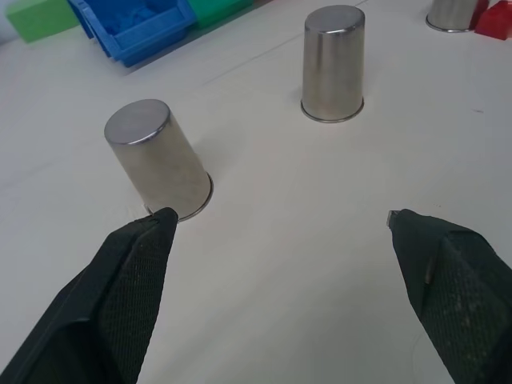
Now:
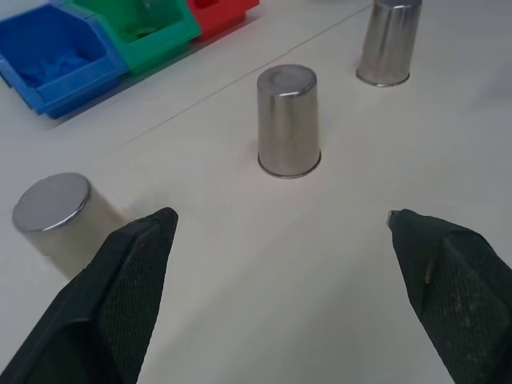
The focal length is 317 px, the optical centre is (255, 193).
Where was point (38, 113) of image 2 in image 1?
[115, 59]
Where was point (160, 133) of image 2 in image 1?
[224, 81]
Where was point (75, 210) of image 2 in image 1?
[155, 130]
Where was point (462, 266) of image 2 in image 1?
on the gripper
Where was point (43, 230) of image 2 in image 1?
[128, 143]
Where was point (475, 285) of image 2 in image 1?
on the gripper
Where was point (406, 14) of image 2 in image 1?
out of view
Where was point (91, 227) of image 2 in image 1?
[167, 149]
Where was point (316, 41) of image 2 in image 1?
out of view
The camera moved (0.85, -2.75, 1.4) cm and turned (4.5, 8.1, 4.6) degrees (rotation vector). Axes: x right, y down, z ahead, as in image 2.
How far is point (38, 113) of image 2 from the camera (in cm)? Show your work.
Match in image 1: (115, 59)
Lens distortion: small
With the camera's turn undone = (115, 59) rotated by (-4.5, -8.1, -4.6) degrees = (53, 92)
Disparity in y = 92 − 113 = -21 px
Pixels from centre = 92 − 193 = -101 px
Depth = (focal length × move down − pixels from centre × move ahead) / disparity = (317 × (-2.75) − (-101) × 1.4) / (-21) = (-871.75 − (-141.4)) / (-21) = -730.35 / (-21) = 34.8 cm
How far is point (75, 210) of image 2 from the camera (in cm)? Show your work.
Match in image 1: (155, 130)
Lens distortion: small
With the camera's turn undone = (155, 130) rotated by (-4.5, -8.1, -4.6) degrees = (101, 163)
Disparity in y = 163 − 210 = -47 px
Pixels from centre = 163 − 193 = -30 px
Depth = (focal length × move down − pixels from centre × move ahead) / disparity = (317 × (-2.75) − (-30) × 1.4) / (-47) = (-871.75 − (-42)) / (-47) = -829.75 / (-47) = 17.7 cm
